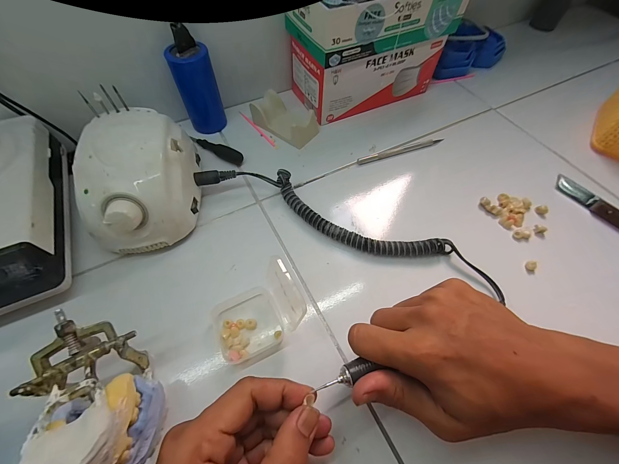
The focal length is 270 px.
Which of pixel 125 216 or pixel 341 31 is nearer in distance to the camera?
pixel 125 216

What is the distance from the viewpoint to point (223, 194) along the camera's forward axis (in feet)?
1.107

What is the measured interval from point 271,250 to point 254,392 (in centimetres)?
14.9

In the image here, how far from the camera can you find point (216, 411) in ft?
0.551

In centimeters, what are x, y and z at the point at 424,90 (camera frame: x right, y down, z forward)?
(18.5, -22.8, 43.7)

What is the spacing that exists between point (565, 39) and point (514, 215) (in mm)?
658

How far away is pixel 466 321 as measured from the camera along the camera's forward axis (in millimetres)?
185

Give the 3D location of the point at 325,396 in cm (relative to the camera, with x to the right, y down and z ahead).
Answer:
(1.4, 13.7, 22.7)

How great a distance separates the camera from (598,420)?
0.537ft

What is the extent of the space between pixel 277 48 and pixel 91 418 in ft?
1.711

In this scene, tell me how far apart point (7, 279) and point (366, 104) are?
44.1cm

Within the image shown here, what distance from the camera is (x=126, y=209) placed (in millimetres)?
250

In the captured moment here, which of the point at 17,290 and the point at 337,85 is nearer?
the point at 17,290

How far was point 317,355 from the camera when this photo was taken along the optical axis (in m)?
0.248

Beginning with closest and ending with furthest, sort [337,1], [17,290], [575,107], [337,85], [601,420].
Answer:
[601,420]
[17,290]
[337,1]
[337,85]
[575,107]

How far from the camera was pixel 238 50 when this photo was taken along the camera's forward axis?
45.9 cm

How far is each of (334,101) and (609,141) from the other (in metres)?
0.370

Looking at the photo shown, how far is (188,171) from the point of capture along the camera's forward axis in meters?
0.300

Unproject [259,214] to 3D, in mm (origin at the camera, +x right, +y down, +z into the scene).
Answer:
(-60, -21, 325)

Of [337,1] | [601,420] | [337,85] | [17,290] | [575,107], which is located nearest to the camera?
[601,420]

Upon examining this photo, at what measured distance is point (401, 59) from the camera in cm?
36.5

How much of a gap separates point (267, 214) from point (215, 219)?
6.1cm
